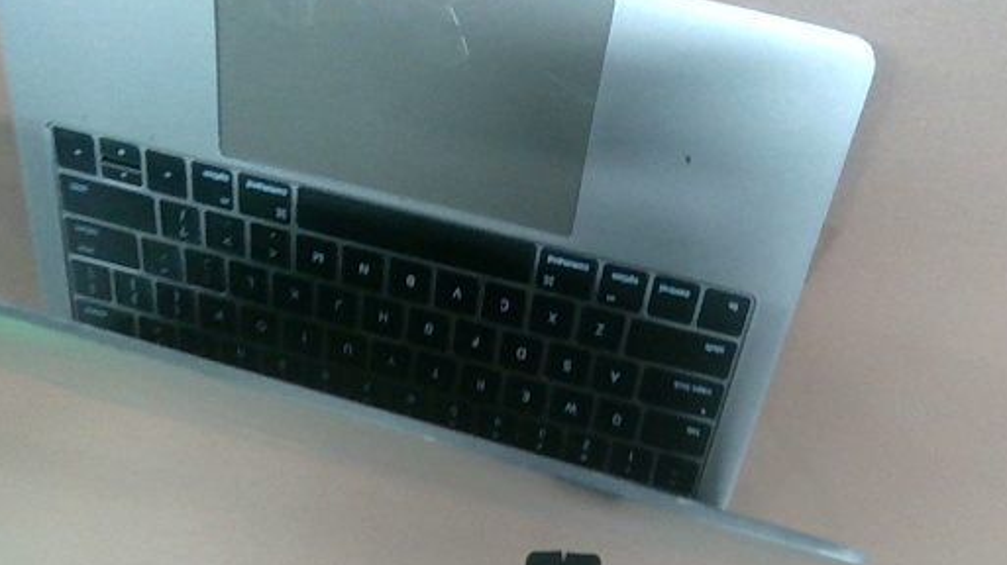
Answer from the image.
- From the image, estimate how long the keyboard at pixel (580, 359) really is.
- 27.2 centimetres.
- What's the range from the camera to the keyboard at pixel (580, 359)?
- 29.3 centimetres.
